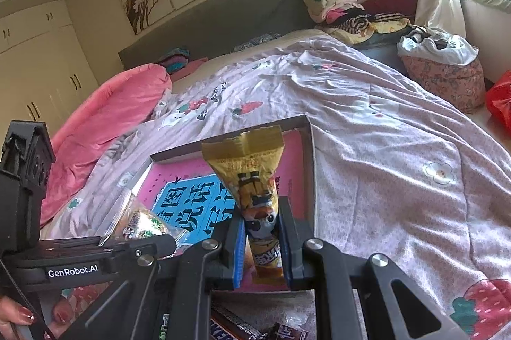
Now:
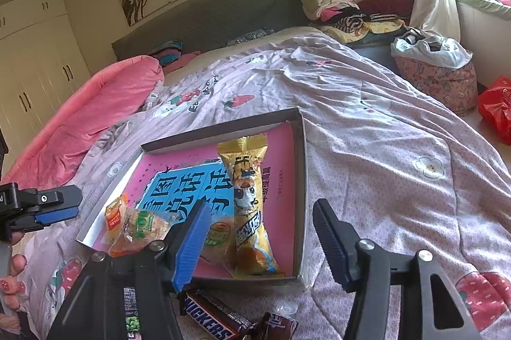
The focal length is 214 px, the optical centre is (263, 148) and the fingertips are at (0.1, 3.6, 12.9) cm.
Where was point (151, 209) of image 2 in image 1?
[161, 220]
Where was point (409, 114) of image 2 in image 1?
[418, 118]
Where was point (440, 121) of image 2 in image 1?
[449, 123]
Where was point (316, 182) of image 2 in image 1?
[325, 191]
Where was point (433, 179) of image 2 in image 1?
[444, 185]
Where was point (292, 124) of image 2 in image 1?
[300, 131]
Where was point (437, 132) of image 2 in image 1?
[446, 136]
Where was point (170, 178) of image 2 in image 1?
[180, 189]
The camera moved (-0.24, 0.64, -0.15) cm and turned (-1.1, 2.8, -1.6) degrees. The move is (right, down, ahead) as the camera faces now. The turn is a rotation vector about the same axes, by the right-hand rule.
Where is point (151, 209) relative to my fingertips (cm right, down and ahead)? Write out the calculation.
In image 1: (161, 220)
Lens distortion: too large to triangulate
Estimated depth ≈ 24.8 cm
Right of the camera ≈ -14.9 cm
Down from the camera ≈ 8.2 cm
From the fingertips = (right, down, depth) - fingertips = (-14.9, 8.2, 24.8) - (0.1, 3.6, 12.9) = (-15.0, 4.6, 11.9) cm
Between the fingers? no
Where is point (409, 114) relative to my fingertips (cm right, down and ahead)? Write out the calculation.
In image 1: (418, 118)
Lens distortion: too large to triangulate
Estimated depth ≈ 23.5 cm
Right of the camera ≈ 19.6 cm
Down from the camera ≈ -4.5 cm
From the fingertips = (right, down, depth) - fingertips = (19.6, -4.5, 23.5) - (0.1, 3.6, 12.9) = (19.5, -8.1, 10.6) cm
Between the fingers? no
